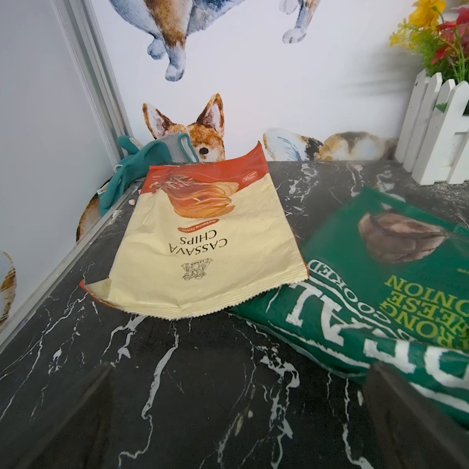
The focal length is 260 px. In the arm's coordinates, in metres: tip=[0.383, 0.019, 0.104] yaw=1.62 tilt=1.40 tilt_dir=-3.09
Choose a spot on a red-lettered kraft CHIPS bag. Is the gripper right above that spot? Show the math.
Red-lettered kraft CHIPS bag: pixel (207, 249)
Where the gripper would land: (256, 464)
Gap right in the image ≈ -0.045 m
Gap up in the image ≈ 0.165 m
Image right, in the arm's axes = (cos(yaw), sin(yaw)) = (cos(1.62), sin(1.62)) = (-0.049, 0.999)
Image up, in the arm's axes = (-sin(yaw), cos(yaw)) = (-0.999, -0.049)
Move = gap right · image right + gap up · image up = -0.045 · (-0.049, 0.999) + 0.165 · (-0.999, -0.049) = (-0.163, -0.053) m
Goal = tip + move = (0.383, 0.019) + (-0.163, -0.053) = (0.220, -0.034) m
Distance to move = √((-0.163)² + (-0.053)²) = 0.171 m
Lined up (within 0.02 m)? 0.171 ≥ 0.02, so no
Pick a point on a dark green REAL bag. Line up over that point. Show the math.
Dark green REAL bag: pixel (418, 295)
Where the gripper would land: (256, 464)
Gap right in the image ≈ 0.124 m
Gap up in the image ≈ 0.081 m
Image right, in the arm's axes = (cos(yaw), sin(yaw)) = (cos(1.62), sin(1.62)) = (-0.049, 0.999)
Image up, in the arm's axes = (-sin(yaw), cos(yaw)) = (-0.999, -0.049)
Move = gap right · image right + gap up · image up = 0.124 · (-0.049, 0.999) + 0.081 · (-0.999, -0.049) = (-0.087, 0.120) m
Goal = tip + move = (0.383, 0.019) + (-0.087, 0.120) = (0.296, 0.139) m
Distance to move = √((-0.087)² + 0.120²) = 0.148 m
Already lined up (within 0.02 m)? 0.148 ≥ 0.02, so no
